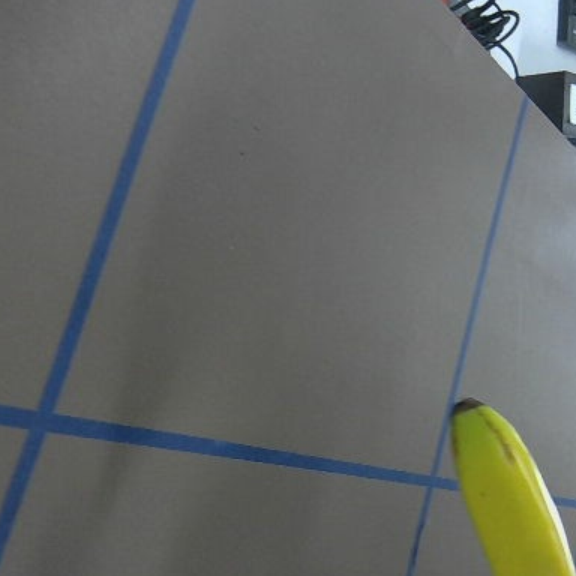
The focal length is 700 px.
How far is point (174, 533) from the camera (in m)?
0.430
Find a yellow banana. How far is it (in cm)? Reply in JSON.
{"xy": [507, 497], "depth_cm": 30.4}
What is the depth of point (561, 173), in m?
0.797
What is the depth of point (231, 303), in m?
0.453
